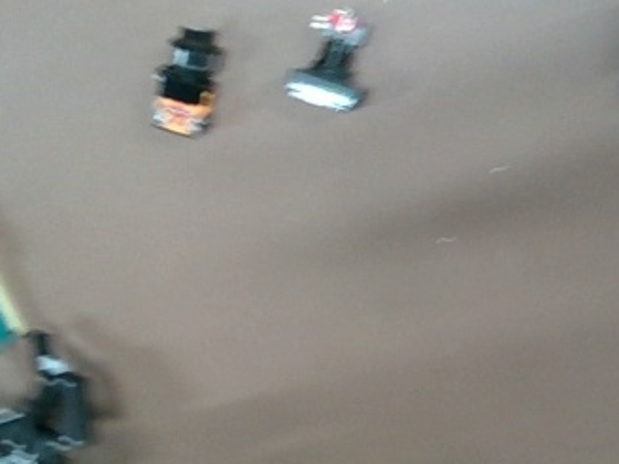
estimated depth of the spot at x=402, y=274 (centimetres) ... 58.2
estimated depth of the spot at x=255, y=385 (centimetres) ... 64.3
estimated depth of the spot at x=523, y=432 (centimetres) ... 60.9
estimated depth of the spot at x=478, y=351 (centimetres) ... 59.2
estimated depth of the spot at x=234, y=372 (centimetres) ... 64.2
estimated depth of the spot at x=502, y=116 (centimetres) ... 52.6
3D dist the spot at x=365, y=206 to the spot at x=523, y=432 (centimetres) ... 23.7
